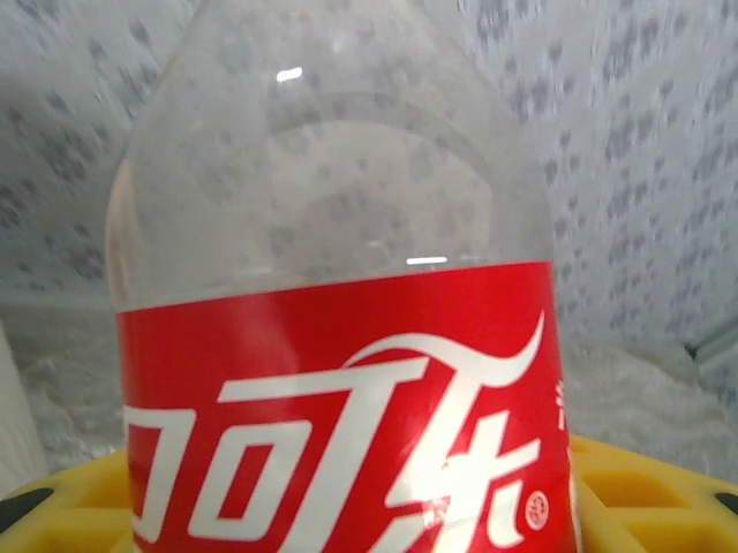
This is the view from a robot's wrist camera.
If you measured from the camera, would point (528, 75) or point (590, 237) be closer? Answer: Point (528, 75)
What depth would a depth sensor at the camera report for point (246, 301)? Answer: 50mm
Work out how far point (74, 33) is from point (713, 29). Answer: 461mm
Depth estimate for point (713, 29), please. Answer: 345mm
